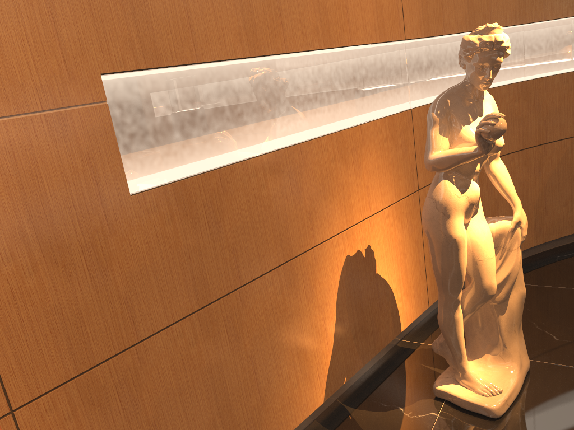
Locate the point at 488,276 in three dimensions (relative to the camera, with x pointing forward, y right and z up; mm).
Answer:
(2413, 978, -301)

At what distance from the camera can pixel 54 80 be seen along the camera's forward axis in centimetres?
149

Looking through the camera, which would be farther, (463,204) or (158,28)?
(463,204)

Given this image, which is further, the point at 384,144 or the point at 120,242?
the point at 384,144

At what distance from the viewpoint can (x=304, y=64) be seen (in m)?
2.31

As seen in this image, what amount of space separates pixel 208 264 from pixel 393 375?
1502mm

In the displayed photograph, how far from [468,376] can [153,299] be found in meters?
1.68

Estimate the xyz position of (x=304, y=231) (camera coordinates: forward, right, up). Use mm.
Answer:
(2384, 85, -79)

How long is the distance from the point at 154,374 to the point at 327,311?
3.34 ft

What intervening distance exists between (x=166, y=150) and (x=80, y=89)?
0.36 metres

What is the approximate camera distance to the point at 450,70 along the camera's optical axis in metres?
3.31

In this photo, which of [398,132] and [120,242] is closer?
[120,242]

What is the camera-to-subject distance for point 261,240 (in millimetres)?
2176

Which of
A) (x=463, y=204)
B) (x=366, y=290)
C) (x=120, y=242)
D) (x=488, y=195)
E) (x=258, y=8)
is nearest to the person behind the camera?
(x=120, y=242)

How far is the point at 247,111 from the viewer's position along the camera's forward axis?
2.07 m

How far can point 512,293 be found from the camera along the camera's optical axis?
2.56 metres

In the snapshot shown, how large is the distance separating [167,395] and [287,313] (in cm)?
68

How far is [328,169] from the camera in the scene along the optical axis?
2487 millimetres

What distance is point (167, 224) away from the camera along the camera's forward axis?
182 centimetres

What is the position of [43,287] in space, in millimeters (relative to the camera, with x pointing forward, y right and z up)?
(1511, -740, -221)

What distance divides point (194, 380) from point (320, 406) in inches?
38.2

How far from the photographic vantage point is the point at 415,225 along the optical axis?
10.4 feet

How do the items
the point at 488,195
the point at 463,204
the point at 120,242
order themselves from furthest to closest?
the point at 488,195, the point at 463,204, the point at 120,242
